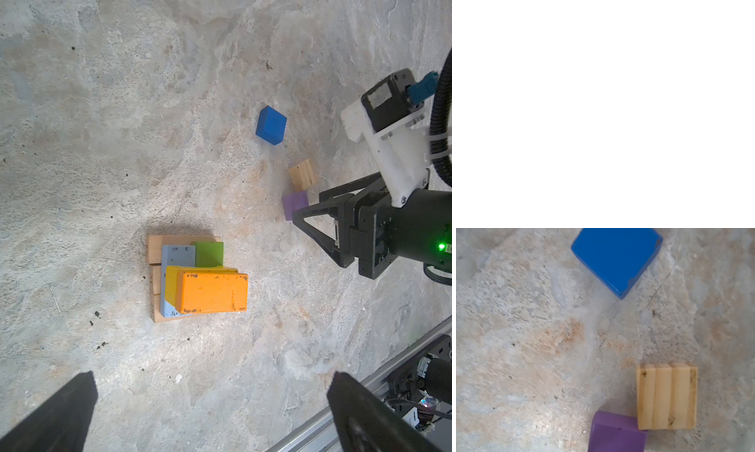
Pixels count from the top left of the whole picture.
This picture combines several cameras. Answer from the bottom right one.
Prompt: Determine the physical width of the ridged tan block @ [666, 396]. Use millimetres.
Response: That'd be about 29 mm.

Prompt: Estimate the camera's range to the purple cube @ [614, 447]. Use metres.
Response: 0.099 m, roughly.

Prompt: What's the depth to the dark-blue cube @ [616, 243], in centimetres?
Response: Its depth is about 8.3 cm.

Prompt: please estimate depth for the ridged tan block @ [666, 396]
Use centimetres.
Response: The ridged tan block @ [666, 396] sits about 9.5 cm away.

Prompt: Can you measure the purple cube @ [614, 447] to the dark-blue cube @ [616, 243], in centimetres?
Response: Roughly 9.1 cm in a straight line.

